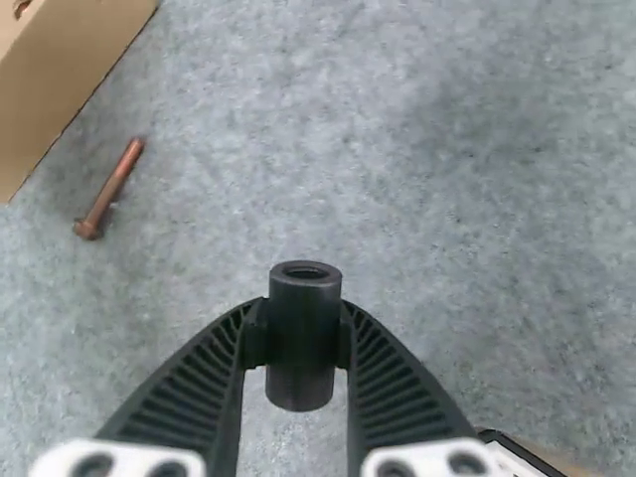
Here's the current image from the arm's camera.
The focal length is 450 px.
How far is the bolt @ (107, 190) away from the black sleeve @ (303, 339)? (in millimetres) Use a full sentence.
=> The straight-line distance between the bolt @ (107, 190) and the black sleeve @ (303, 339) is 236 millimetres.
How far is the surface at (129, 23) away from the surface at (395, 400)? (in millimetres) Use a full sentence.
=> The straight-line distance between the surface at (129, 23) and the surface at (395, 400) is 312 millimetres.
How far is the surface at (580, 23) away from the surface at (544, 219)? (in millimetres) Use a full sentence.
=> The straight-line distance between the surface at (580, 23) and the surface at (544, 219) is 110 millimetres.
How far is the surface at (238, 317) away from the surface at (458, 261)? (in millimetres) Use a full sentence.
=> The straight-line distance between the surface at (238, 317) and the surface at (458, 261) is 165 millimetres.
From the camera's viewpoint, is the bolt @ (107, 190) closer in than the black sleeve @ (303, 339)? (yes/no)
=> no
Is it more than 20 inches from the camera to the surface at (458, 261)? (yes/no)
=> no
